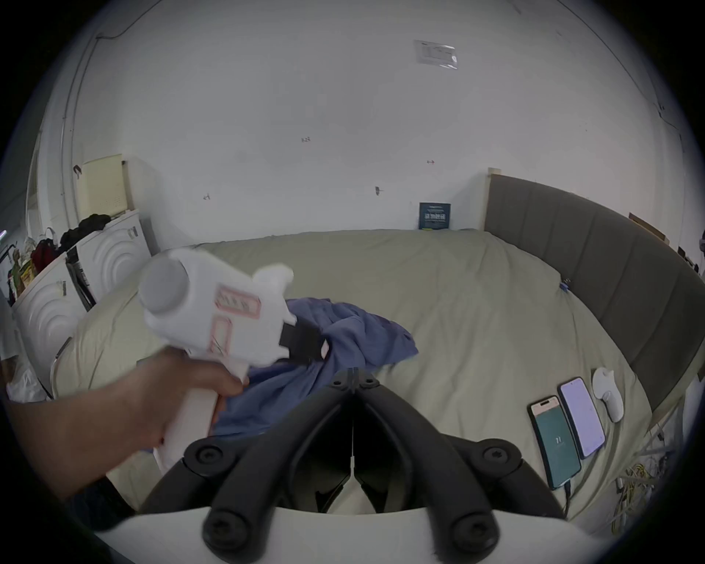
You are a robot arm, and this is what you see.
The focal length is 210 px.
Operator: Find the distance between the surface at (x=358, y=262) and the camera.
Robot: 65.8 centimeters from the camera.
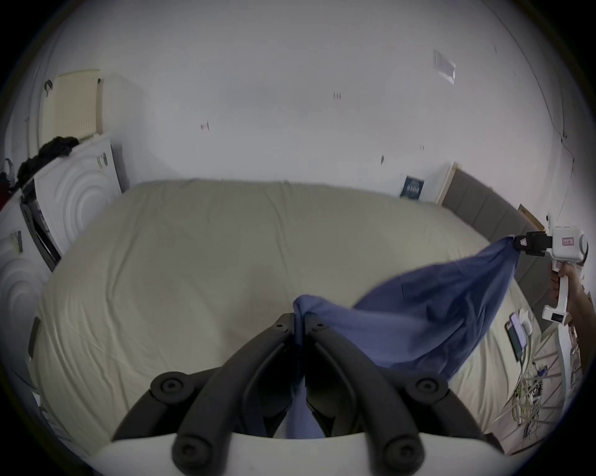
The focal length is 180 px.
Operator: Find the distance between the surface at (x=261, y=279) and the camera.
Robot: 42.1 centimeters from the camera.
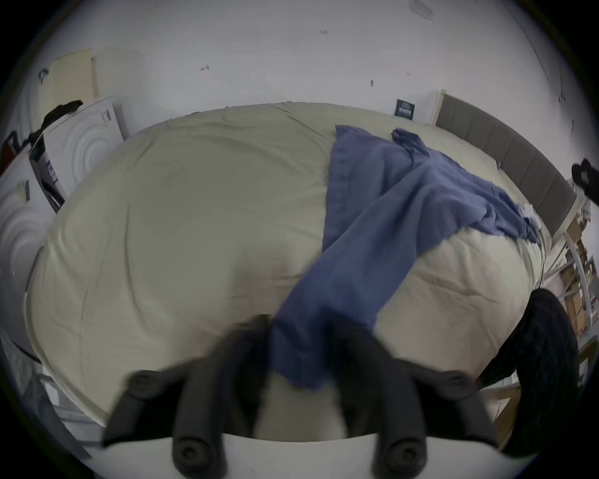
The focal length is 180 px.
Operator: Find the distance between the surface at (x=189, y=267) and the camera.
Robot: 14.6 centimeters from the camera.
